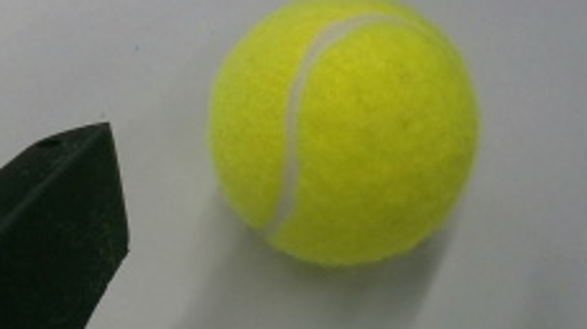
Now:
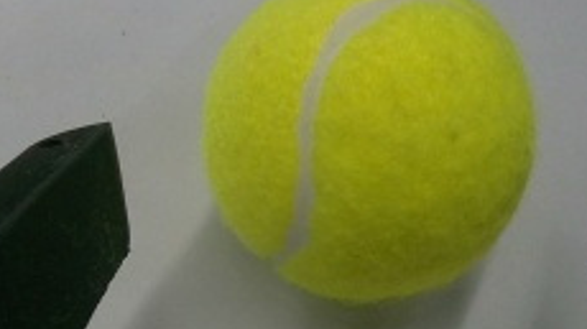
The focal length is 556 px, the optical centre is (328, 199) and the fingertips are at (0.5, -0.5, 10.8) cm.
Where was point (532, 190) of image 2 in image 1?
[477, 171]
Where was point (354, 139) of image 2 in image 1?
[327, 126]
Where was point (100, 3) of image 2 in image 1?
[116, 22]
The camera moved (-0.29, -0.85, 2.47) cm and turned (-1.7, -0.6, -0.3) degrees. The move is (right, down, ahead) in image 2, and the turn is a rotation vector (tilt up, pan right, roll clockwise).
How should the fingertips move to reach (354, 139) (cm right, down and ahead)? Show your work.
Same point in image 1: (327, 126)
Lens distortion: small
Corrected for the turn = (327, 126) rotated by (1.7, 0.6, 0.3) degrees = (333, 109)
Parallax in y = 109 − 139 = -30 px
Pixels from centre = 109 − 199 = -90 px
Depth = (focal length × move down − pixels from centre × move ahead) / parallax = (556 × (-0.85) − (-90) × 2.47) / (-30) = (-472.6 − (-222.3)) / (-30) = -250.3 / (-30) = 8.3 cm
Right of the camera = (x − centre x) × depth / focal length = (354 − 328) × 8.3 / 556 = 0.4 cm
Down from the camera = (y − centre y) × depth / focal length = (139 − 199) × 8.3 / 556 = -0.9 cm
Offset = (right, down, depth) − fingertips = (0.4, -0.9, 8.3) − (0.5, -0.5, 10.8) = (-0.1, -0.4, -2.5) cm
Between the fingers? maybe
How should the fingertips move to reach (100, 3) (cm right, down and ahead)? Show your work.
Same point in image 1: (116, 22)
Lens distortion: small
Corrected for the turn = (116, 22) rotated by (1.7, 0.6, 0.3) degrees = (122, 3)
Parallax in x = 122 − 100 = 22 px
Pixels from centre = 122 − 328 = -206 px
Depth = (focal length × move right − pixels from centre × move ahead) / parallax = (556 × (-0.29) − (-206) × 2.47) / 22 = (-161.24 − (-508.82)) / 22 = 347.58 / 22 = 15.8 cm
Right of the camera = (x − centre x) × depth / focal length = (100 − 328) × 15.8 / 556 = -6.5 cm
Down from the camera = (y − centre y) × depth / focal length = (3 − 199) × 15.8 / 556 = -5.6 cm
Offset = (right, down, depth) − fingertips = (-6.5, -5.6, 15.8) − (0.5, -0.5, 10.8) = (-7.0, -5.1, 5.0) cm
Between the fingers? no
